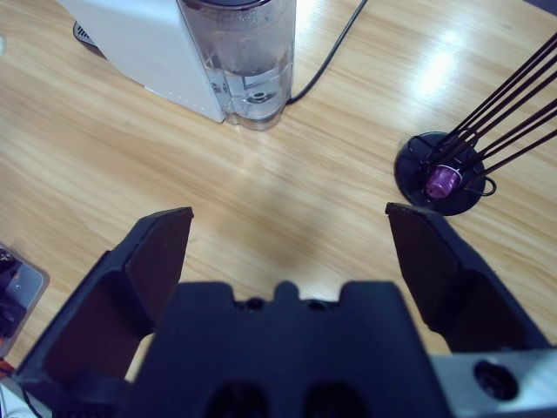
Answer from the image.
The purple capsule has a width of 3 centimeters.
